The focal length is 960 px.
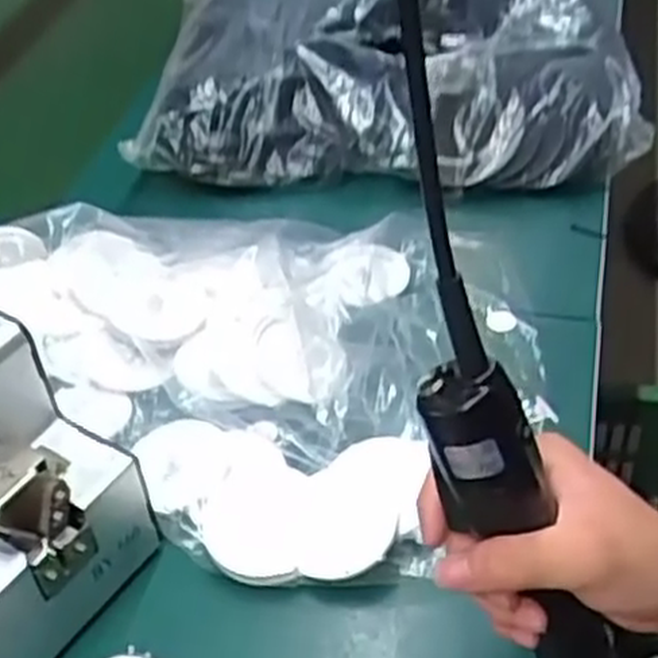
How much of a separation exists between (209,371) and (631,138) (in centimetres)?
40.4

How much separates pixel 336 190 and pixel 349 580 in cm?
38.1

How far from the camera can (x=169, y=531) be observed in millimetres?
530

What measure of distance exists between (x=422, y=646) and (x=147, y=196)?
0.436 m

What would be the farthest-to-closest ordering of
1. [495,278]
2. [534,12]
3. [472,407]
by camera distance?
[534,12], [495,278], [472,407]

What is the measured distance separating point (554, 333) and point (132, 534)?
32.3 centimetres

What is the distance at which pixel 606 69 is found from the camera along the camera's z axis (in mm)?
815

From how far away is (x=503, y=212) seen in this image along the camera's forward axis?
0.766 m

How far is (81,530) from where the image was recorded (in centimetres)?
46.6

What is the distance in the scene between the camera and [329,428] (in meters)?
0.574

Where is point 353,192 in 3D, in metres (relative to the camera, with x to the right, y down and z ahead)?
(0.020, -0.111, 0.795)

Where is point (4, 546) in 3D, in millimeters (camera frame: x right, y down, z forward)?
(-155, 104, 450)

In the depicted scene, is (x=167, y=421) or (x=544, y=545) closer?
(x=544, y=545)

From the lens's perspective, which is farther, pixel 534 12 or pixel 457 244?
pixel 534 12

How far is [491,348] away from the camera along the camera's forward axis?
664mm

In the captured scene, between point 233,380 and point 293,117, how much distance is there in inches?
11.17

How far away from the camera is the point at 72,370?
2.063 ft

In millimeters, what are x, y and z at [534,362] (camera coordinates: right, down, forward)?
(138, 22, 645)

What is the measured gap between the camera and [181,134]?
0.782 metres

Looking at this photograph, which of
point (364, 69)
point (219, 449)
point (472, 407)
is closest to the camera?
point (472, 407)

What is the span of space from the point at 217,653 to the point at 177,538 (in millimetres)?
71

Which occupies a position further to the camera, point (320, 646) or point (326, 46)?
point (326, 46)

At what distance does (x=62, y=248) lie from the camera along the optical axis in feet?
2.225
